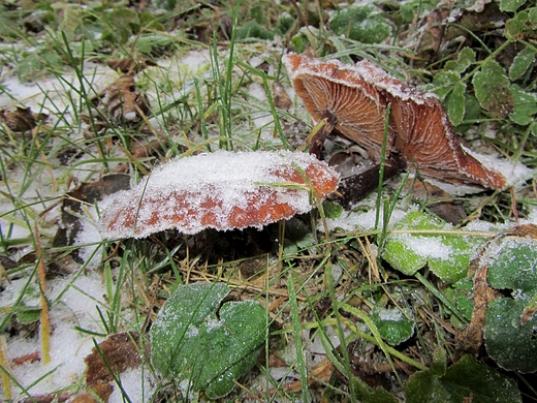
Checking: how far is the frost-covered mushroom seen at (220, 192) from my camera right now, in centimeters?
13.4 cm
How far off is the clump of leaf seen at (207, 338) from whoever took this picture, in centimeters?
13.7 cm
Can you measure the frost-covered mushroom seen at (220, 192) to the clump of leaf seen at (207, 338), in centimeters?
4.2 cm
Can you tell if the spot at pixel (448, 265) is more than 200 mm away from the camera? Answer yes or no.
No
